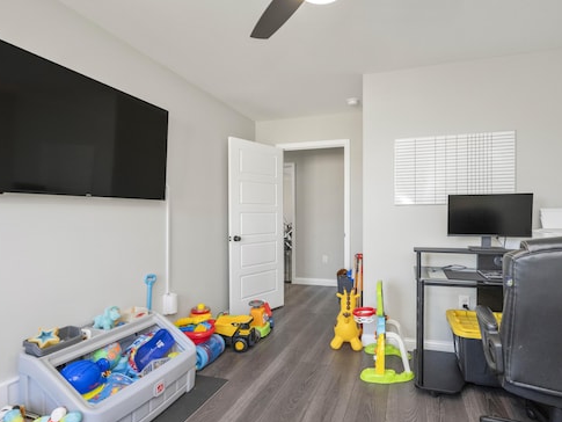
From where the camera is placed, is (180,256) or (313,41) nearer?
(313,41)

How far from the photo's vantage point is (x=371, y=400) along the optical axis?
180cm

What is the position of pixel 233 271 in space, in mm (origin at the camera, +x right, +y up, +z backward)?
(-484, -661, -3315)

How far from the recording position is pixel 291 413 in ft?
5.72

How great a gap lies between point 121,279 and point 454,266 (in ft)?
8.51

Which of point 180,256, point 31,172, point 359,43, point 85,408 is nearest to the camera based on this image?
point 85,408

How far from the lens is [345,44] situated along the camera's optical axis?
2.24 meters

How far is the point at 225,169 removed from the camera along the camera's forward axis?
355 cm

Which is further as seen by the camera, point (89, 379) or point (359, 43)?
point (359, 43)

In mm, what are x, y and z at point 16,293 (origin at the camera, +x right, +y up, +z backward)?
(-1412, -455, -1814)

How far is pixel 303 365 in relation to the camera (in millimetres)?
2300

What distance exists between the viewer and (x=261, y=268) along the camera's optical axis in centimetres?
360

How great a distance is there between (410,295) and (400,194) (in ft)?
2.90

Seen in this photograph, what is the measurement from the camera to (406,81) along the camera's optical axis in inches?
100

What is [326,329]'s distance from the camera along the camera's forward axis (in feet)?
9.85

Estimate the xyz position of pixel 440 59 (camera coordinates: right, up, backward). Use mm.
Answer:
(1316, 1232, -2352)

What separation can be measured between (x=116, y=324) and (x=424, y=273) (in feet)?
7.55

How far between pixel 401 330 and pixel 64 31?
127 inches

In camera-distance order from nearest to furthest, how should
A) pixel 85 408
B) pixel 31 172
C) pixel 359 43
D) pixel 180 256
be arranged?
1. pixel 85 408
2. pixel 31 172
3. pixel 359 43
4. pixel 180 256

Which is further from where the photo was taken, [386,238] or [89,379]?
[386,238]

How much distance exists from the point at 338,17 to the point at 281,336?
2666mm

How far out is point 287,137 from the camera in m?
4.02

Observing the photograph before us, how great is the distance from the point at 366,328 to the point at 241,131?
271 centimetres
